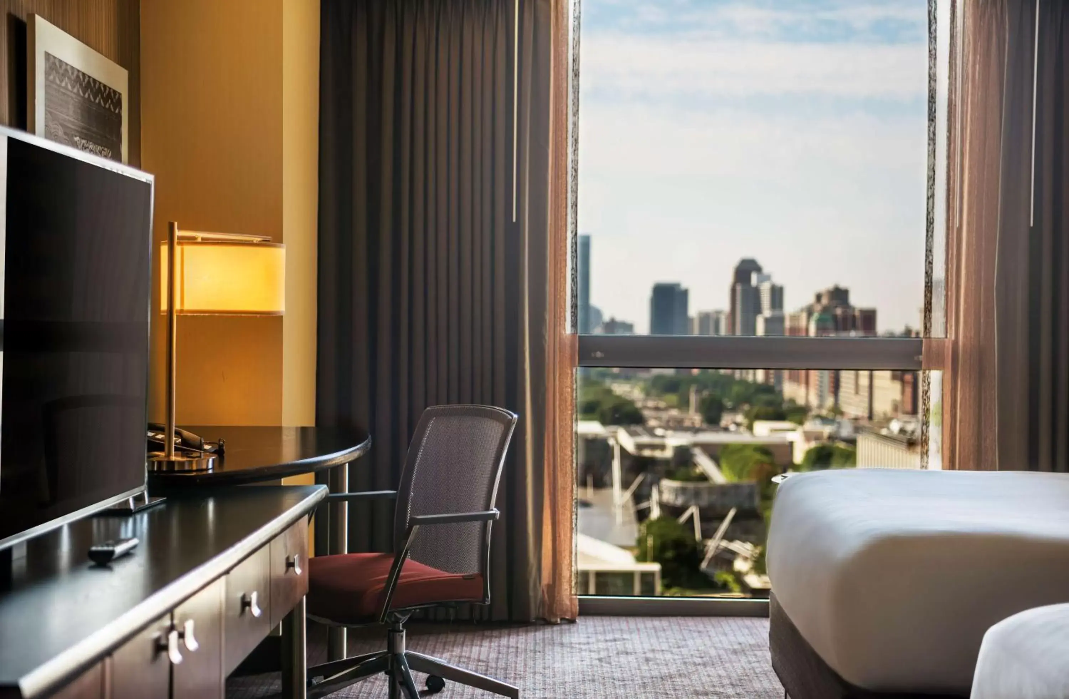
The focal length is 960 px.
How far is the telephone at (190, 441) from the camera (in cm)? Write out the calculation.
Opposite edges: (146, 436), (224, 442)
Real size across the line of sight ≈ 21.4 cm
Apparent size = √((224 − 146)² + (442 − 436)²) = 78 px
Distance = focal length × real size / apparent size = 960 × 21.4 / 78 = 263.4 cm
